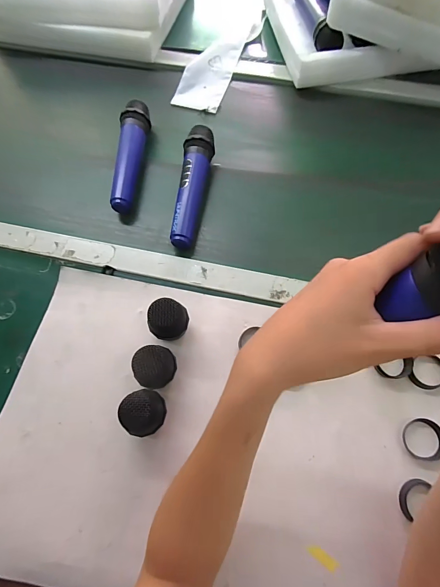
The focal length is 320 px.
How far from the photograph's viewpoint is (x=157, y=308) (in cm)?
37.2

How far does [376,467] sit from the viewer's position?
0.343 m

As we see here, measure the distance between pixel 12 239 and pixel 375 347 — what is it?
0.509 meters

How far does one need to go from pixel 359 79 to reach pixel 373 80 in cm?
3.1

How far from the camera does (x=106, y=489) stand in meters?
0.353

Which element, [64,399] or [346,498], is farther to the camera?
[64,399]

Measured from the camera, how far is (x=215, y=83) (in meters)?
0.616

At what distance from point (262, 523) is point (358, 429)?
14.8cm

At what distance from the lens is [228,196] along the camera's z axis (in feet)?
1.809

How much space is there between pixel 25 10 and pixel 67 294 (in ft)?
1.921

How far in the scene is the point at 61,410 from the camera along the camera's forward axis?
1.271 feet

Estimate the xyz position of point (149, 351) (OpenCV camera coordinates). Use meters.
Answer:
(-0.079, 0.065, 0.358)

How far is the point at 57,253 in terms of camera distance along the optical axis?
47.1 centimetres

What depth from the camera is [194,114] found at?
1.926 feet

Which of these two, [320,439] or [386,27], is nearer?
[320,439]

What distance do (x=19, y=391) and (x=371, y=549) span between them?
1.432ft

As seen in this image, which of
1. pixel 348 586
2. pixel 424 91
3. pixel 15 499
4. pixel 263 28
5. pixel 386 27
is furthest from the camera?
pixel 263 28

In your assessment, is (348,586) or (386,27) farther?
(386,27)

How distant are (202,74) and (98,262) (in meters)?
0.423

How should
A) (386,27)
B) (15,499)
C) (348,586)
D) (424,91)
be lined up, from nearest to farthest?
1. (348,586)
2. (15,499)
3. (386,27)
4. (424,91)

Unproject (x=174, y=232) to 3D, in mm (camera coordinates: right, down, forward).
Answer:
(-63, -85, 455)

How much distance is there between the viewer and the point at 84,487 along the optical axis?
1.167ft

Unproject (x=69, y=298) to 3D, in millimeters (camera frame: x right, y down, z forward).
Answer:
(-203, 7, 441)
